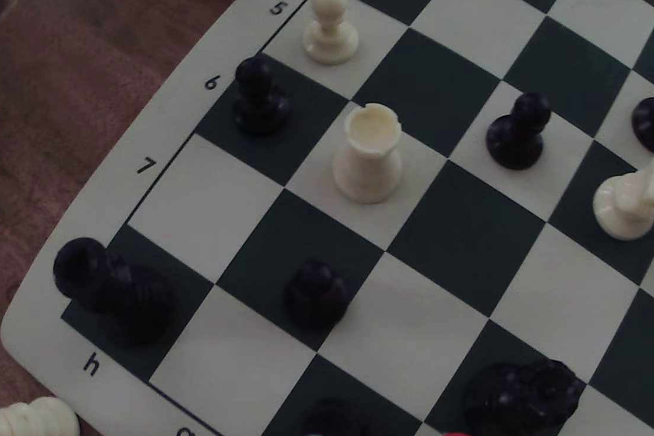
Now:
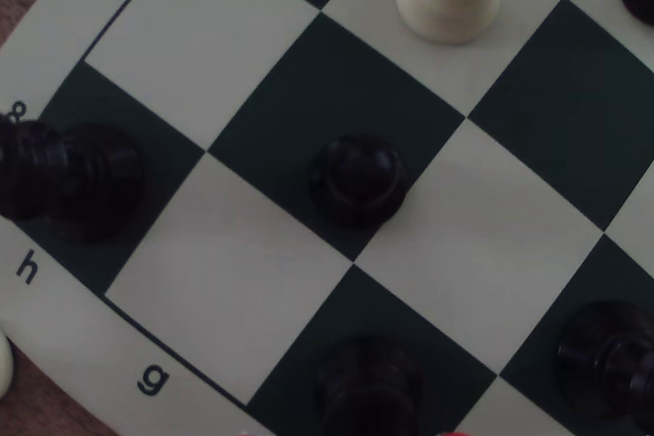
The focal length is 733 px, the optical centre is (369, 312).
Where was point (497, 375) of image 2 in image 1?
[422, 422]
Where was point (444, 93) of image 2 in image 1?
[369, 236]
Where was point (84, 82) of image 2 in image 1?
[128, 238]
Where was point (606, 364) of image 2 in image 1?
[490, 397]
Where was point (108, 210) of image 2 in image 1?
[152, 320]
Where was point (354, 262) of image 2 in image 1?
[317, 352]
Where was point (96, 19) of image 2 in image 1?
[135, 192]
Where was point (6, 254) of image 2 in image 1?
[75, 355]
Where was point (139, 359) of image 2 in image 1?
[173, 424]
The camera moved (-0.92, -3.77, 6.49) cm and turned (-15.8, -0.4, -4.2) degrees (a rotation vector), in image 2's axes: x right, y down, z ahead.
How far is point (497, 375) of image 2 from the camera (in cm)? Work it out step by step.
In image 1: (422, 422)
Lens distortion: small
Corrected for the turn = (422, 422) rotated by (15.8, 0.4, 4.2) degrees = (426, 223)
Disparity in y = 223 - 375 = -152 px
Pixels from centre = 223 - 312 = -89 px
Depth = (focal length * move down - pixels from centre * move ahead) / disparity = (733 * (-3.77) - (-89) * 6.49) / (-152) = (-2763.41 - (-577.61)) / (-152) = -2185.8 / (-152) = 14.4 cm
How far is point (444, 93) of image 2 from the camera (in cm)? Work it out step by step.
In image 1: (369, 236)
Lens distortion: too large to triangulate
Depth by eye: about 13.7 cm
